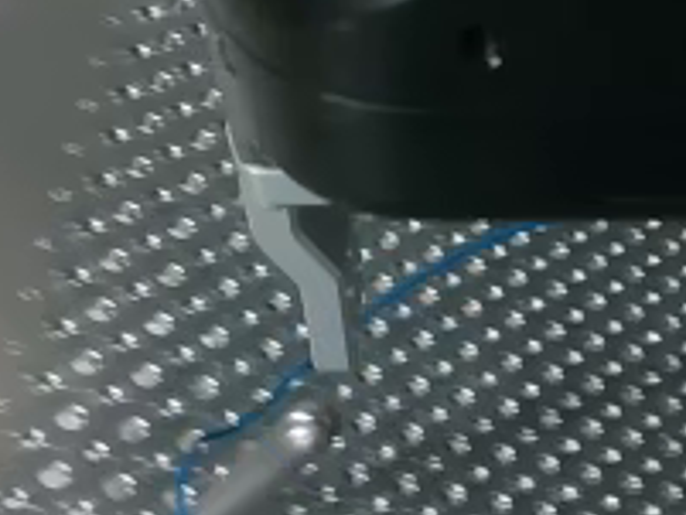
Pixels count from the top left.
Compare the depth of pixel x=612, y=441 and the thin post near x=237, y=479. Which is farther? pixel x=612, y=441
Depth to pixel x=646, y=475, please. Use inches. Roughly is fine. 17
Camera-to-pixel x=175, y=80 range? Use inches. Roughly is fine. 17
If I'm looking through this camera, how far away is pixel x=52, y=458? Use inches. Roughly is fine. 14
Is pixel x=609, y=421 out past 8 in from the camera? Reply YES or NO. YES.
Please verify whether the lens is less than 20 in from pixel x=168, y=431. Reply YES or NO. YES.
How far away does pixel x=52, y=32 sit from the point where this was shot? Use inches. Roughly is fine. 16
